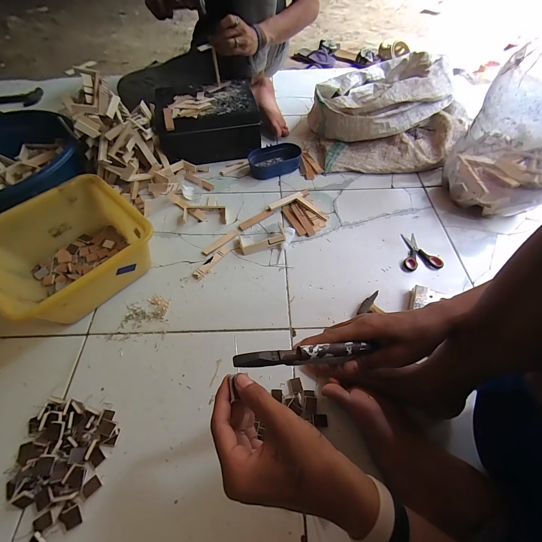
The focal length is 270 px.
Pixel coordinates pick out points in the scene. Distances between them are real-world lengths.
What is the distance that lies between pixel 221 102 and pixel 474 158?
66.7 centimetres

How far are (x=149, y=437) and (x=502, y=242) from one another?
840 mm

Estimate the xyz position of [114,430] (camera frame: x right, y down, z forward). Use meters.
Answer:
(-0.246, 0.251, 0.429)

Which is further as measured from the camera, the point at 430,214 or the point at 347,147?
the point at 347,147

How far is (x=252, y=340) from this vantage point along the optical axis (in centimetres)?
53.0

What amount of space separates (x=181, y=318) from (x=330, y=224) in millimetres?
414

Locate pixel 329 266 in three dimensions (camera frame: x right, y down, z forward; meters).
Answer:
(0.134, -0.011, 0.624)

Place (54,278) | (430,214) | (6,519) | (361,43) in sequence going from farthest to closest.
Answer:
(361,43) > (430,214) > (54,278) > (6,519)

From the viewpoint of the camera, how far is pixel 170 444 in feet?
1.409

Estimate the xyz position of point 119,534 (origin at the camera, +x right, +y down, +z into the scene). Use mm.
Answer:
(-204, 355, 368)

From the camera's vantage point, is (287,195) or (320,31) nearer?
(287,195)

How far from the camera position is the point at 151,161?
0.737 metres

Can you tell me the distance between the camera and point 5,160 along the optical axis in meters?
0.727

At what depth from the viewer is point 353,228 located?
679 mm

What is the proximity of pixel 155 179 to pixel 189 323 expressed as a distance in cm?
42.5

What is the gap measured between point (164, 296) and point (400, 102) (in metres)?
0.768

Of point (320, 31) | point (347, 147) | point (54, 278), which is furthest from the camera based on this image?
point (320, 31)

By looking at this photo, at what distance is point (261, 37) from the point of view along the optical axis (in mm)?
740

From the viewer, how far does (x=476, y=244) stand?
645 millimetres

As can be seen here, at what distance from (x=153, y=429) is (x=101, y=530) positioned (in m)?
0.125

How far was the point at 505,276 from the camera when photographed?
24.4 cm

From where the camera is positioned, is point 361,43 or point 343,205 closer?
point 343,205

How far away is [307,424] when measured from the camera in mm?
227
